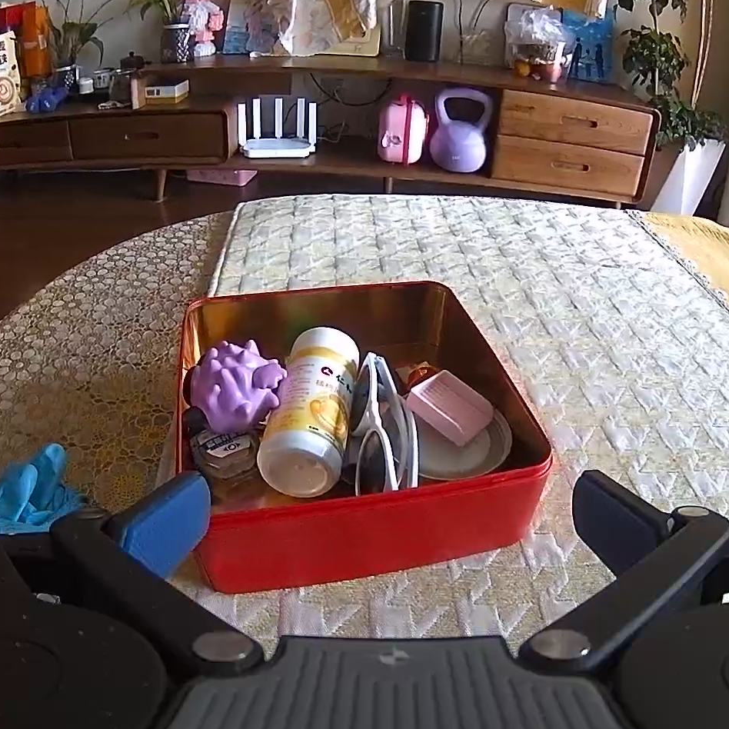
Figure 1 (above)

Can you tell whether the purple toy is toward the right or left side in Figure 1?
Left.
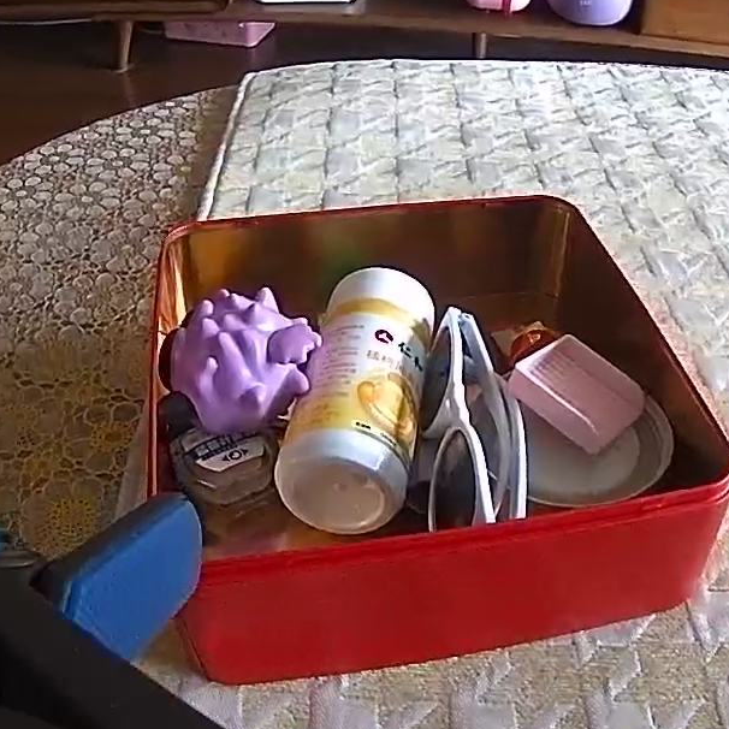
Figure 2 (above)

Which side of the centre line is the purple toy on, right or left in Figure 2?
Left.
